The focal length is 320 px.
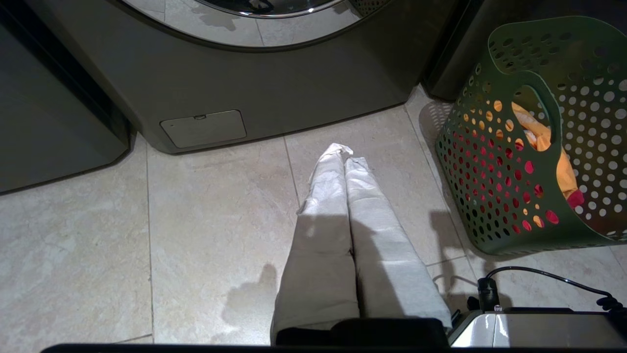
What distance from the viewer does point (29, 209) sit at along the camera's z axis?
2.290 feet

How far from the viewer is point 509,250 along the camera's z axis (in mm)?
591

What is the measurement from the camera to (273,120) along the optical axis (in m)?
0.714

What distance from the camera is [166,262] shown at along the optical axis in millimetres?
664

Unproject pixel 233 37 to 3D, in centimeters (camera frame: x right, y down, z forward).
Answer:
(-12.0, -21.3, 48.0)

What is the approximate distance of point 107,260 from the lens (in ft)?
2.170

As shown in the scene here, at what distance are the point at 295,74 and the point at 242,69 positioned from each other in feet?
0.333

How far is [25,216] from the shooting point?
69.1 centimetres

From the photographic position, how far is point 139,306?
2.059 feet

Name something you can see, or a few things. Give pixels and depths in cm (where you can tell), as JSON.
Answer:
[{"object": "black cable", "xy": [567, 280]}, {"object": "basket", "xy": [490, 206], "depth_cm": 59.1}]

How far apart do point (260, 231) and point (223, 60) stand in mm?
356

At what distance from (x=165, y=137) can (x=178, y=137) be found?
0.079 ft

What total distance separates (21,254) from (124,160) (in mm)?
273

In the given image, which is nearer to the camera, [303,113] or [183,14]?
[183,14]

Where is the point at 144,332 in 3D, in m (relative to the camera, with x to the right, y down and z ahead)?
(-0.325, 0.295, 0.610)

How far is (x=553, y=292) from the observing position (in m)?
0.661

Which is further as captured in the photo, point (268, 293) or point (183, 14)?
point (268, 293)
